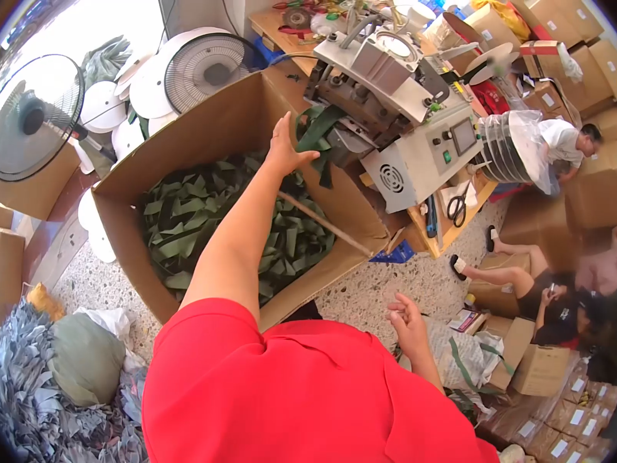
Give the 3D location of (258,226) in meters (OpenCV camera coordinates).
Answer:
(-0.077, -0.008, 0.365)

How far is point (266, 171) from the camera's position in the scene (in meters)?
0.421

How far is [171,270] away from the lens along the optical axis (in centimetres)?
61.5

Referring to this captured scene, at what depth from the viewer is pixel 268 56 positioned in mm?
759

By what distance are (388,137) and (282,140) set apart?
21.2 centimetres

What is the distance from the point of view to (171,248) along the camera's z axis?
60.8 cm

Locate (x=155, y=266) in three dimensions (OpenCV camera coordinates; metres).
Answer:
(-0.483, 0.107, 0.631)

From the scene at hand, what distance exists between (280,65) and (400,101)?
2.115 ft

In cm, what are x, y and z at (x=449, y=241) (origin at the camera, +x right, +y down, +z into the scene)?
(45.1, 2.9, 66.8)

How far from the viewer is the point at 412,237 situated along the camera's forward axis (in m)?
0.716

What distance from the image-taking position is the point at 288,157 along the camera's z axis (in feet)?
1.491

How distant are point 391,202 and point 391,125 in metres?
0.244

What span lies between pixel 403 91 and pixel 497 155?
2.156 ft

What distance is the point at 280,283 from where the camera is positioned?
0.812 meters

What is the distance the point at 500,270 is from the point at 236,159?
187.7cm

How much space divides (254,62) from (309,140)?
683 millimetres

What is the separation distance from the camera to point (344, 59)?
0.278 metres

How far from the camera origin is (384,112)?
0.373 meters

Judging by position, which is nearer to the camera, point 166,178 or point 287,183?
point 166,178
